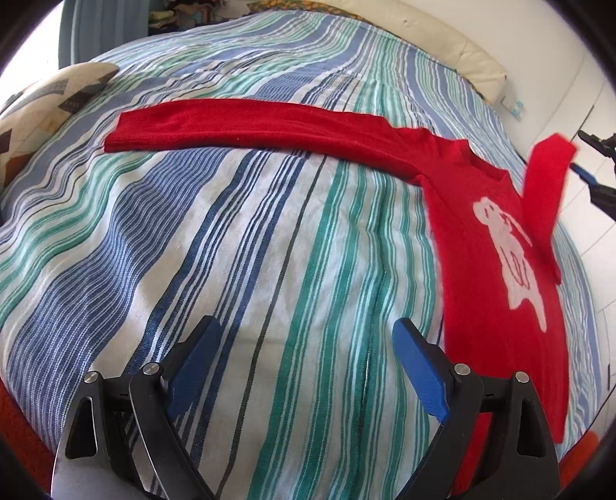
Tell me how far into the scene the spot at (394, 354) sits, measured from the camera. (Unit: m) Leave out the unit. 0.123
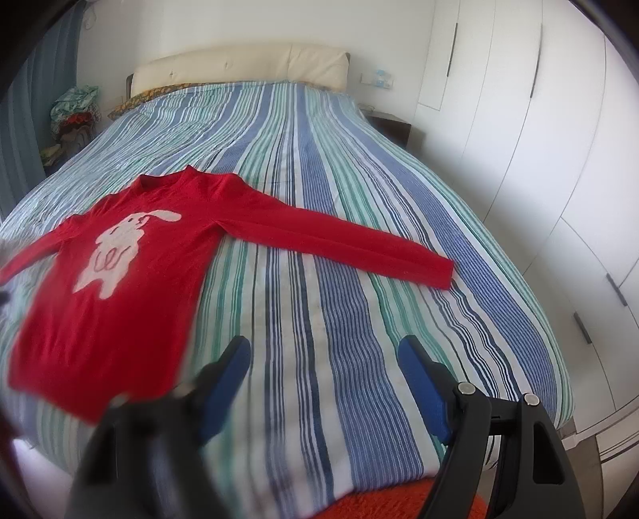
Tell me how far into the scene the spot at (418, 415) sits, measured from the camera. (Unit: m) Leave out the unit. 0.167
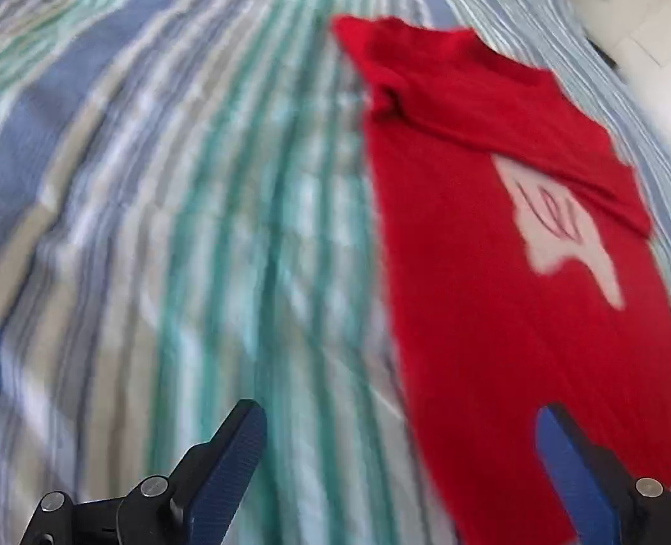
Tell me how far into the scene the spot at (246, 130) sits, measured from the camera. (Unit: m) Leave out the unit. 0.217
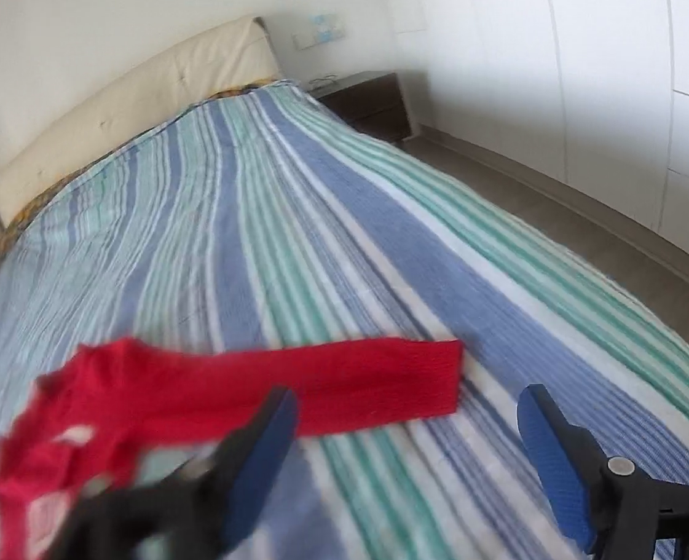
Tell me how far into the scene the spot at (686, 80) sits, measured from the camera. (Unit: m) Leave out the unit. 0.499
